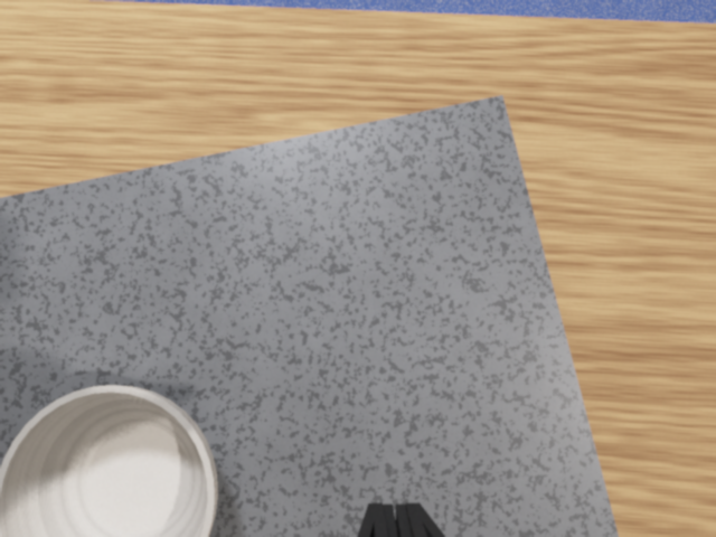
How far does the camera sit from the bowl seen at column 109, row 469?
[a] 24.9 centimeters
[b] 43.3 centimeters
[c] 75.2 centimeters
Answer:
a
How far does the camera sit from the surface at column 682, row 348?
[a] 25.7 centimeters
[b] 41.7 centimeters
[c] 15.8 centimeters
Answer:
a
How far does the camera sit from the surface at column 210, row 160?
[a] 27.5 centimeters
[b] 127.5 centimeters
[c] 59.2 centimeters
[d] 12.7 centimeters
Answer:
a
How far does the camera sit from the surface at column 708, row 449?
[a] 25.0 centimeters
[b] 12.9 centimeters
Answer:
a
How far does the camera sit from the surface at column 632, row 305?
[a] 26.0 centimeters
[b] 9.1 centimeters
[c] 15.4 centimeters
Answer:
a
How far does the camera sit from the surface at column 533, row 385?
[a] 25.4 centimeters
[b] 51.0 centimeters
Answer:
a
From where this photo was taken, how far away is the surface at column 9, row 143?
[a] 8.6 centimeters
[b] 15.6 centimeters
[c] 50.7 centimeters
[d] 28.1 centimeters
Answer:
d
